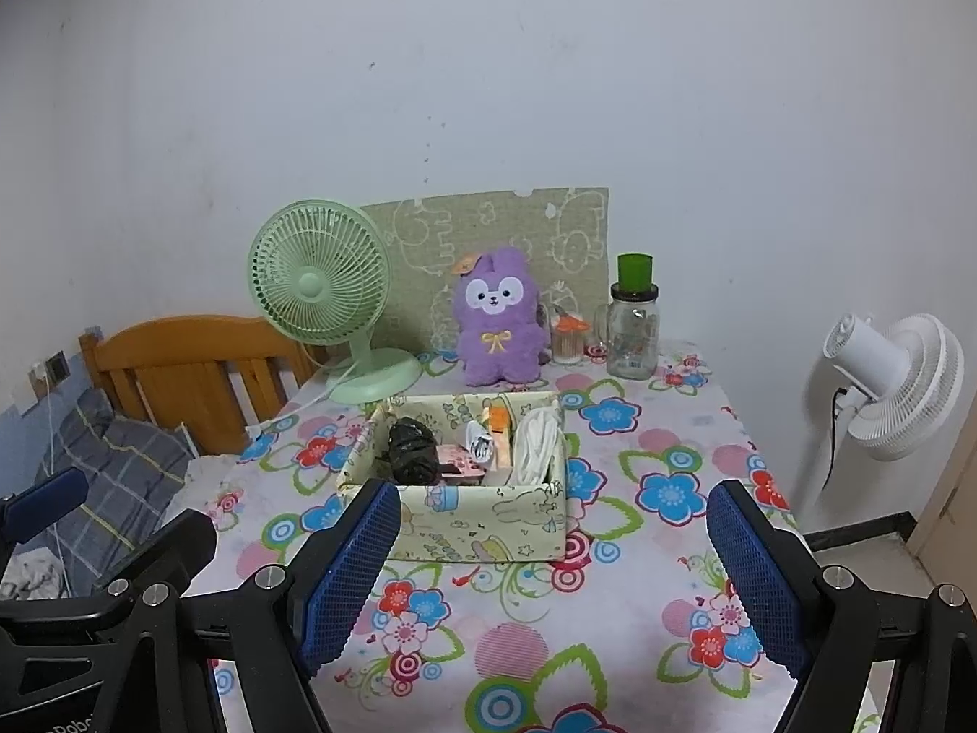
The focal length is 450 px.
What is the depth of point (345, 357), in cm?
80.8
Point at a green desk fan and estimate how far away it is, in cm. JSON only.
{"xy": [322, 297], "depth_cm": 54.0}
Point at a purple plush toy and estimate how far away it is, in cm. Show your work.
Position in the image: (499, 319)
Endpoints: (457, 320), (537, 314)
Apparent size = √((537 - 457)² + (320 - 314)²) = 80 px
Physical size ≈ 12.7 cm
Depth = focal length × physical size / apparent size = 450 × 12.7 / 80 = 71.4 cm
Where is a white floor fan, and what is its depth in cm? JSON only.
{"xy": [896, 384], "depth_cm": 61.0}
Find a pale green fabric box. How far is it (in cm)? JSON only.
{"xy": [484, 525], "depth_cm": 35.3}
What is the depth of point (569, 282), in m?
0.766
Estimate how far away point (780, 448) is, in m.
0.920
